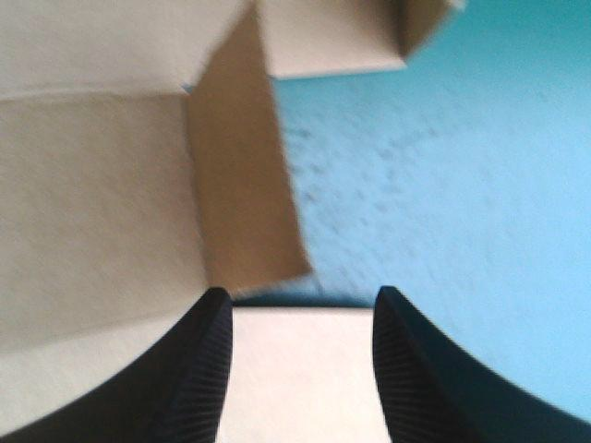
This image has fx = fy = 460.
Estimate the distance from the camera to the spot at pixel (237,428). I need it in cm.
~22.5 cm
what is distance of the spot at pixel (291,310) to the camera
I need it in cm.
~23.6 cm
distance from the spot at pixel (32,406) to the spot at pixel (350,407), in cm?
~15.1 cm
Hey, which is nearer the camera, the spot at pixel (178,392) or the spot at pixel (350,407)?
the spot at pixel (178,392)
I'm checking: the spot at pixel (510,306) further than 60 cm from the camera? Write 1 for yes and 0 for no.
0
